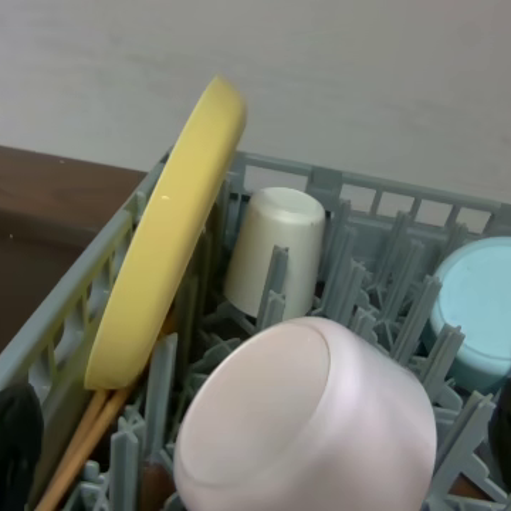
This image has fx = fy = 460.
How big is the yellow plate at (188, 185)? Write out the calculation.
Physical size ≈ 15.1 cm
Edges: (103, 388), (230, 84)
Apparent size = √((230 - 103)² + (388 - 84)²) = 329 px
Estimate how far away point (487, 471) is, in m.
0.275
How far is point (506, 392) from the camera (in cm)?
9.1
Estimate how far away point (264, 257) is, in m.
0.331
